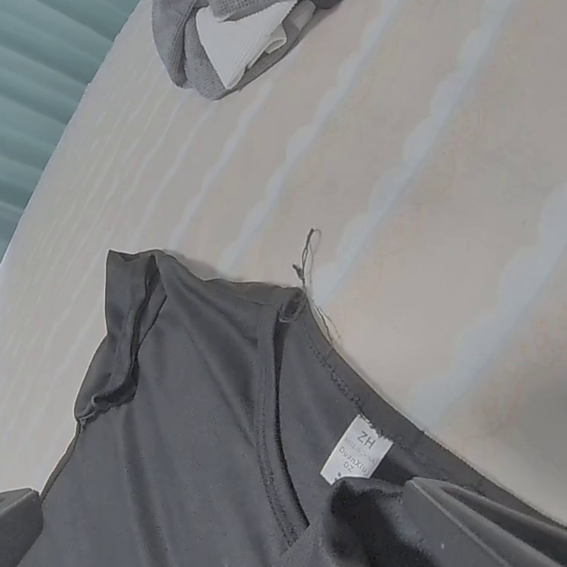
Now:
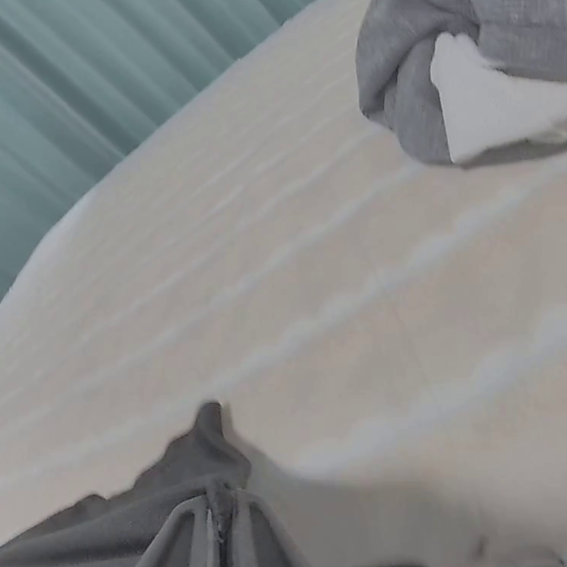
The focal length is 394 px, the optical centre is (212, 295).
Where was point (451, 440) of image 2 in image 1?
[264, 231]
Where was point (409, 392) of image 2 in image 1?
[238, 223]
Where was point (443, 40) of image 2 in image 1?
[198, 14]
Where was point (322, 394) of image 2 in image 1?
[197, 256]
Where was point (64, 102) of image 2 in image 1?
out of view
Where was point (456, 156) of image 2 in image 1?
[229, 84]
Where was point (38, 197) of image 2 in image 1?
out of view
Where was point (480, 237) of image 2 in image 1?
[254, 123]
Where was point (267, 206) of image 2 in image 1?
[137, 177]
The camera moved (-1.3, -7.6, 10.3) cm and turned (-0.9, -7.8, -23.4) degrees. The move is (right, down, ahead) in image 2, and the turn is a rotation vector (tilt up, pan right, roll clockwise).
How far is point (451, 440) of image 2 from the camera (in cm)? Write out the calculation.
Match in image 1: (264, 231)
Lens distortion: too large to triangulate
Depth by eye: about 13.1 cm
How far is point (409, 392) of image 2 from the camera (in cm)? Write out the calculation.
Match in image 1: (238, 223)
Lens distortion: too large to triangulate
Depth by eye: about 15.6 cm
